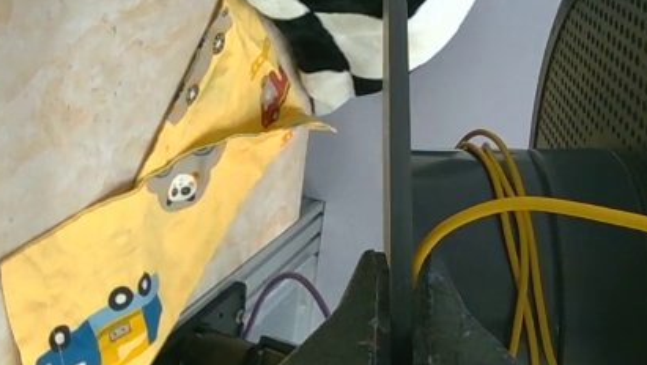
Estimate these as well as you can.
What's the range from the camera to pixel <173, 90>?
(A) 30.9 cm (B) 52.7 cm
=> (B)
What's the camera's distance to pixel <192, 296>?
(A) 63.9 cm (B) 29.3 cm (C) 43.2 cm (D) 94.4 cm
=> (A)
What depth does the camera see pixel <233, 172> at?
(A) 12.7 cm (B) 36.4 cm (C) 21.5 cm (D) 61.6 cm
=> (D)
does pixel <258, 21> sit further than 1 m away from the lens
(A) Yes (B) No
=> (B)
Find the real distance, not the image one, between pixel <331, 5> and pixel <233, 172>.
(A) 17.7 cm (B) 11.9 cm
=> (A)
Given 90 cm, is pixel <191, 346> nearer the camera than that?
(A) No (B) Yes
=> (B)
